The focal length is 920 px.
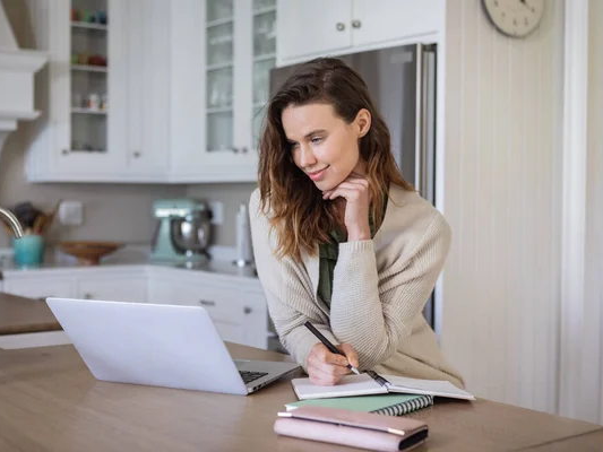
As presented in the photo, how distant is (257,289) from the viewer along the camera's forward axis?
382cm

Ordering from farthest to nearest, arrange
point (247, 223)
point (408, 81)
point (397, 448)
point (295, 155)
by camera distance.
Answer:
point (247, 223)
point (408, 81)
point (295, 155)
point (397, 448)

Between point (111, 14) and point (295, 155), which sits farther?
point (111, 14)

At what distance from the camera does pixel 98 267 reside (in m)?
4.35

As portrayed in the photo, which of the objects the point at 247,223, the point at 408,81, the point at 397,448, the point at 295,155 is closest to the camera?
the point at 397,448

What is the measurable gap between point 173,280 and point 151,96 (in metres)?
1.00

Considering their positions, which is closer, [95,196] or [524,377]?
[524,377]

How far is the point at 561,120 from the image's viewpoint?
344 centimetres

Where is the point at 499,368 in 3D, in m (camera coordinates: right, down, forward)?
(0.72, 0.52, 3.33)

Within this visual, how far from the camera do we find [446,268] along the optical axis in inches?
123

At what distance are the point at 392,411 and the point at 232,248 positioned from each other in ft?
11.2

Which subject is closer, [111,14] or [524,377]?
[524,377]

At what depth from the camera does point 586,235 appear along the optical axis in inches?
132

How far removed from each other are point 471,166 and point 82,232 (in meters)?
2.42

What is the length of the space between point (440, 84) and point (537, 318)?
0.98 meters

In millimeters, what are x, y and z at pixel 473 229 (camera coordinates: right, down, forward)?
(596, 14, 3189)

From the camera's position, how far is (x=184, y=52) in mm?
4608

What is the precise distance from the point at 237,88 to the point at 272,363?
266cm

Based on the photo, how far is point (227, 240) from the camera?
4.84 meters

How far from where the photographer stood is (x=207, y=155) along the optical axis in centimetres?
449

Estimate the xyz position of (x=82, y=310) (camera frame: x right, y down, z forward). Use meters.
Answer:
(-0.39, 0.15, 1.63)

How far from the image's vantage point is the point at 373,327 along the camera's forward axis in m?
1.79

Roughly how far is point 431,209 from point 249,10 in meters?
2.54
